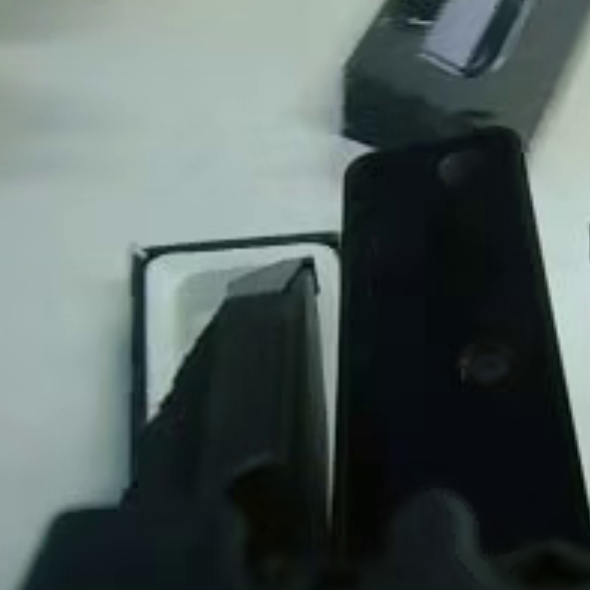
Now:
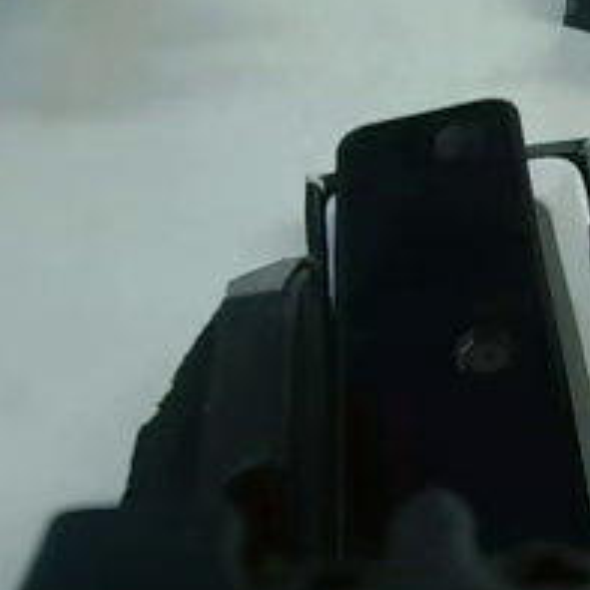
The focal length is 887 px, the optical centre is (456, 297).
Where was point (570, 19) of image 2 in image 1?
[346, 132]
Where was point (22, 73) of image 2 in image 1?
out of view
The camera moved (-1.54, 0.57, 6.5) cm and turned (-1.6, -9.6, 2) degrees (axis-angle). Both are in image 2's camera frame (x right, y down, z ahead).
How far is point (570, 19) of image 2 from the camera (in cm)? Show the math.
Match in image 1: (346, 132)
Lens distortion: small
Without the rotation = (346, 132) rotated by (1.6, 9.6, -2) degrees = (489, 109)
Parallax in y = 109 - 19 = 90 px
Pixels from centre = 109 - 297 = -188 px
Depth = (focal length * move down - pixels from centre * move ahead) / parallax = (887 * 0.57 - (-188) * 6.5) / 90 = (505.59 - (-1222)) / 90 = 1727.59 / 90 = 19.2 cm
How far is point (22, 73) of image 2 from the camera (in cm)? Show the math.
Match in image 1: out of view, so can't triangulate
Estimated depth ~ 19.0 cm
